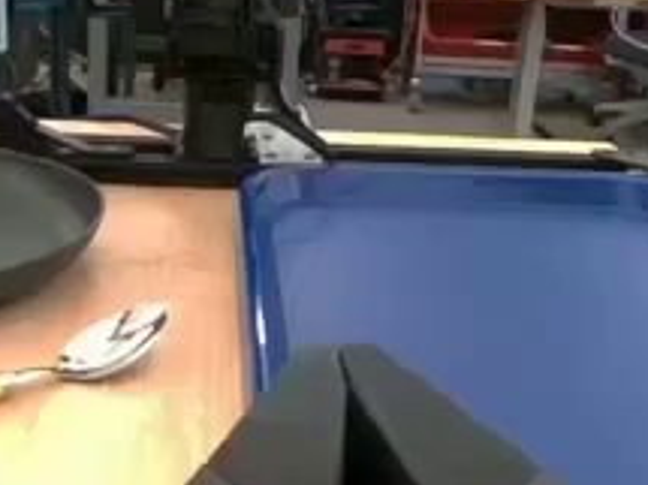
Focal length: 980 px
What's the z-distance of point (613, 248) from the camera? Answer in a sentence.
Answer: Point (613, 248) lies at roughly 0.70 metres from the camera.
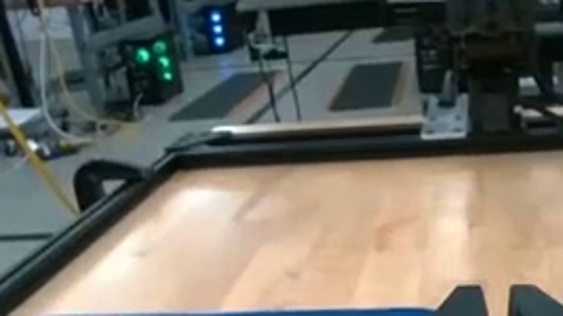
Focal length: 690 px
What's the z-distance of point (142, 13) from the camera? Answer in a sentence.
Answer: Point (142, 13) lies at roughly 6.49 metres from the camera.
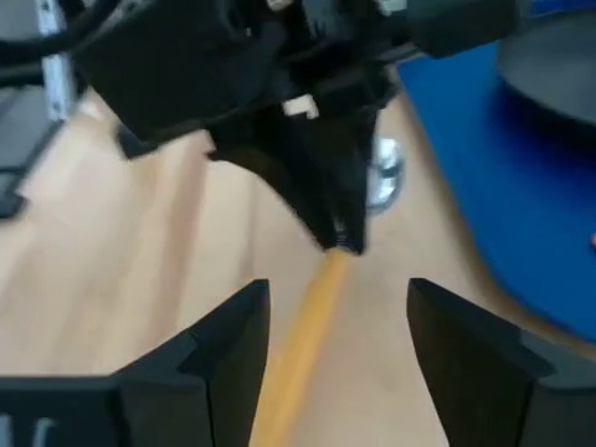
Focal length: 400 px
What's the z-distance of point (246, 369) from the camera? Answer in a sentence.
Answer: Point (246, 369) lies at roughly 0.08 metres from the camera.
